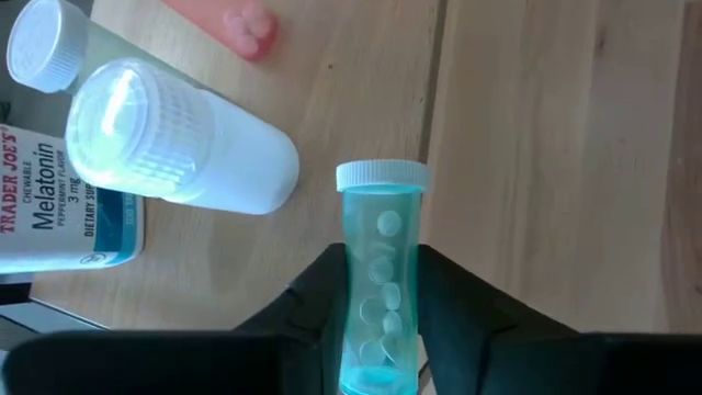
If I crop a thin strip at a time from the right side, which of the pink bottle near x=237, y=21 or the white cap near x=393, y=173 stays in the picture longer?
the pink bottle

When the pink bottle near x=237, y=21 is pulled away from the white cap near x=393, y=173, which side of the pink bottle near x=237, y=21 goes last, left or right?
right

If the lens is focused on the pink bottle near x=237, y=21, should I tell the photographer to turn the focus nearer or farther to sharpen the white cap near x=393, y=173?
nearer

